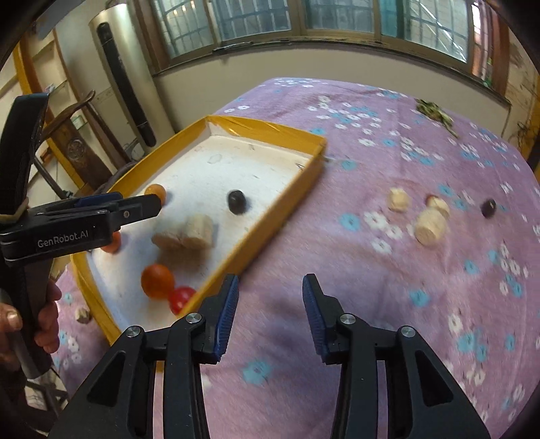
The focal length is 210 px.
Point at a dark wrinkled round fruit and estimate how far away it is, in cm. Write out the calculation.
Location: (235, 199)
Edges: (234, 190), (239, 214)
Size in the image = √((239 - 234)² + (214 - 190)²) = 25 px
Physical size ≈ 2.7 cm
Distance = focal length × physical size / size in the image = 210 × 2.7 / 25 = 22.7 cm
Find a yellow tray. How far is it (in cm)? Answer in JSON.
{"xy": [274, 142], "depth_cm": 28.8}
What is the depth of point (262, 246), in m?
0.198
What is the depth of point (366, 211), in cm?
20.6
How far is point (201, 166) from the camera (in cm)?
29.4
